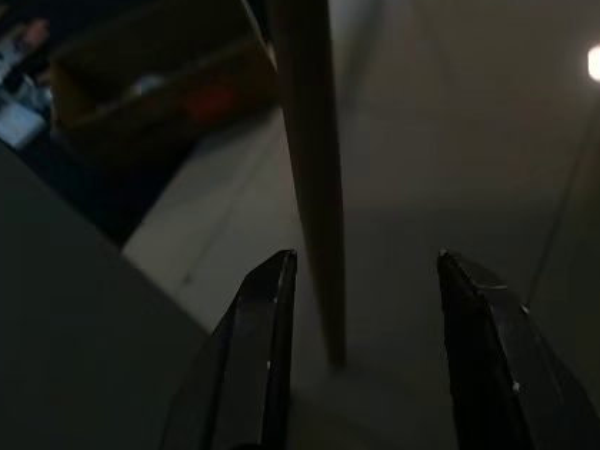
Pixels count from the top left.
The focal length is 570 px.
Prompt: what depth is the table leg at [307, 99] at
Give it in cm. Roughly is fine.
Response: 47

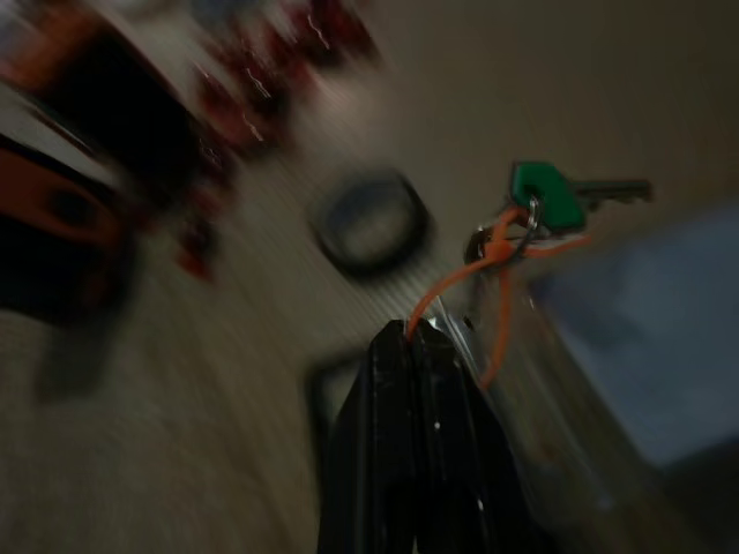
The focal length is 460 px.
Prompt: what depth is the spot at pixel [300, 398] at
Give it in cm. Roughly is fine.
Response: 20

